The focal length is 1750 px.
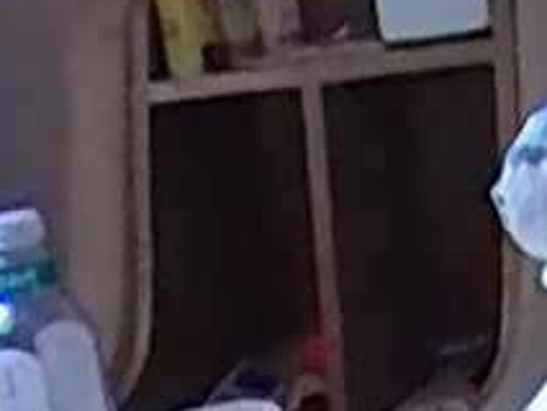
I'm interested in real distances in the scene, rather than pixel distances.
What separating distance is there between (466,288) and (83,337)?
0.936ft

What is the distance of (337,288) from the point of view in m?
1.395

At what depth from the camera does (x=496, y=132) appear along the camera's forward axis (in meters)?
1.308

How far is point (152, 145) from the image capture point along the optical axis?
1.462 m

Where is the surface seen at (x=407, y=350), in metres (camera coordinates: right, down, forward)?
(0.104, 0.113, 1.361)

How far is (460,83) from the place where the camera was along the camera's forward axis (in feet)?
4.253

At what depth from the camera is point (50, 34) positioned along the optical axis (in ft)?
5.296

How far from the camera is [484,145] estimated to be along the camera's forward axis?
1.307 m

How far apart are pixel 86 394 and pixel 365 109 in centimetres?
30.4

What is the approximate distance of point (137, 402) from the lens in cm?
147.0

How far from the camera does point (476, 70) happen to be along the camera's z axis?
1289 mm

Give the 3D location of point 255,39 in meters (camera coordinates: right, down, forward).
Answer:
(-0.014, -0.136, 1.455)

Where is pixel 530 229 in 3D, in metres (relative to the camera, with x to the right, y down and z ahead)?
(0.110, 0.010, 0.745)

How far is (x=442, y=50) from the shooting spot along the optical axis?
1314 millimetres

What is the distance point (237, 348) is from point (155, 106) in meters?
0.208

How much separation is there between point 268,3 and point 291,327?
278mm

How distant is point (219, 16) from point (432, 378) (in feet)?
1.126

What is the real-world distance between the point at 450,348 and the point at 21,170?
0.531 m
